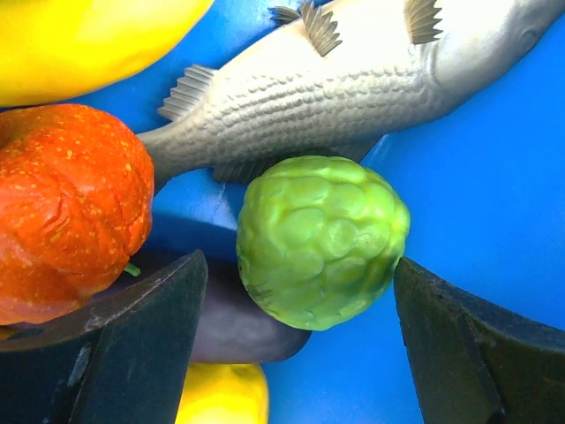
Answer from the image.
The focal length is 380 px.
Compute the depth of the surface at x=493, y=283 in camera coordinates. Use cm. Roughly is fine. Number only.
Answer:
12
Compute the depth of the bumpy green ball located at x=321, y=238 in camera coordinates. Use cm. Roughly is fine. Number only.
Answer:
13
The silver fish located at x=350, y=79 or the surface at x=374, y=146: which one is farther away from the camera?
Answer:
surface at x=374, y=146
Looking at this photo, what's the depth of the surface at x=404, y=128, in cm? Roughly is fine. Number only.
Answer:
16
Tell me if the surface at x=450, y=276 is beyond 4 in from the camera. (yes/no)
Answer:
yes
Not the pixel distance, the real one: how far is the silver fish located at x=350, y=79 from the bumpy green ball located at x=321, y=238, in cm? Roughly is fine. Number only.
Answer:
6
